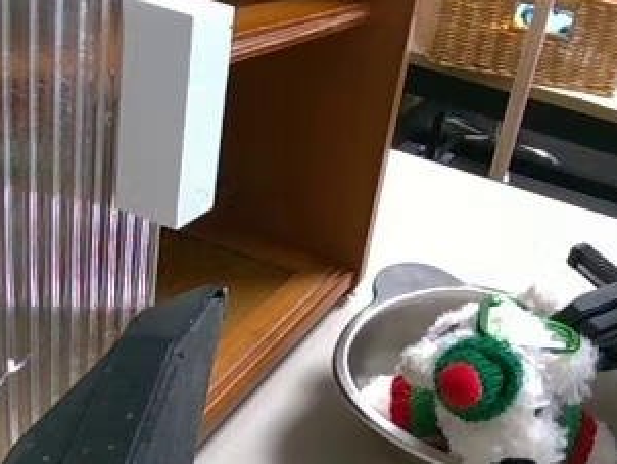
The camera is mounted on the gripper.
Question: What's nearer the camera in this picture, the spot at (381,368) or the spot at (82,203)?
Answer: spot at (82,203)

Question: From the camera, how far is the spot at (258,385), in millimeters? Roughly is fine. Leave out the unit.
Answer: 392

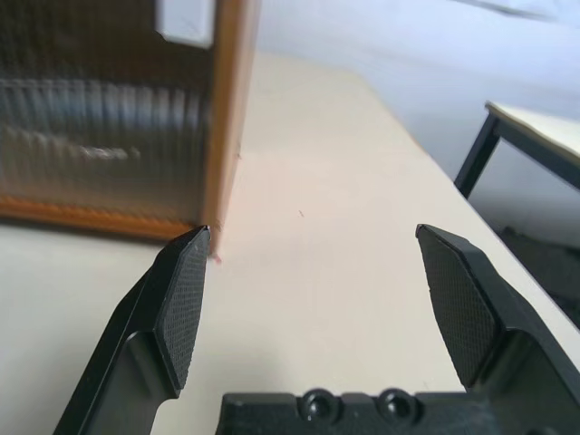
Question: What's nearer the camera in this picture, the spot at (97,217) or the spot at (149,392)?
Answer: spot at (149,392)

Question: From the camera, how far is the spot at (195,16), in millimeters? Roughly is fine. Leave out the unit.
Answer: 156

